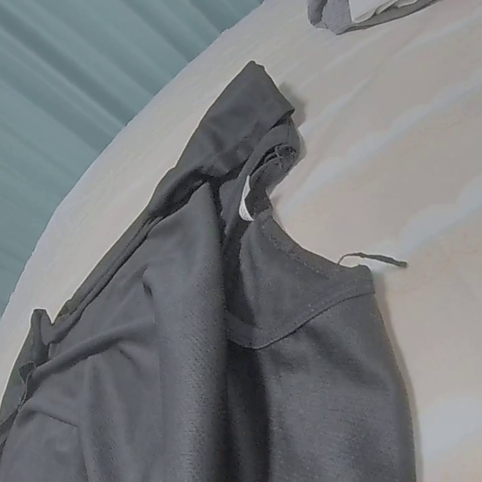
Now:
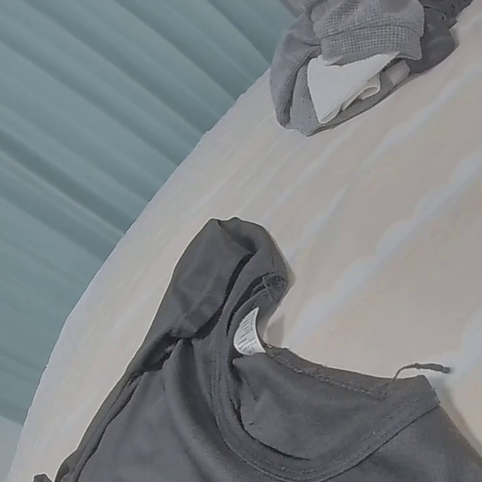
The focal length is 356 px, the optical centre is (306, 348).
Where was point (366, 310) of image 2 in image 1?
[375, 173]
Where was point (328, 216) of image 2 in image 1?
[349, 100]
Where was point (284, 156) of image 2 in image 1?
[311, 50]
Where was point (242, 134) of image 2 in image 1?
[268, 33]
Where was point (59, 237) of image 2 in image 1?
[59, 127]
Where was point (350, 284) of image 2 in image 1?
[362, 153]
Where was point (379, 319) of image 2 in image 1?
[386, 181]
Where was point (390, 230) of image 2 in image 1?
[407, 113]
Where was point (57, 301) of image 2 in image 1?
[50, 192]
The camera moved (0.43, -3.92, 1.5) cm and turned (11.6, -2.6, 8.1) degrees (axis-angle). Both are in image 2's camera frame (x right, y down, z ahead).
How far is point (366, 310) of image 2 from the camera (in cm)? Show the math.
Match in image 1: (375, 173)
Lens distortion: too large to triangulate
Estimated depth ≈ 16.3 cm
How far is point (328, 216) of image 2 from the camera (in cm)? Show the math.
Match in image 1: (349, 100)
Lens distortion: too large to triangulate
Estimated depth ≈ 22.4 cm
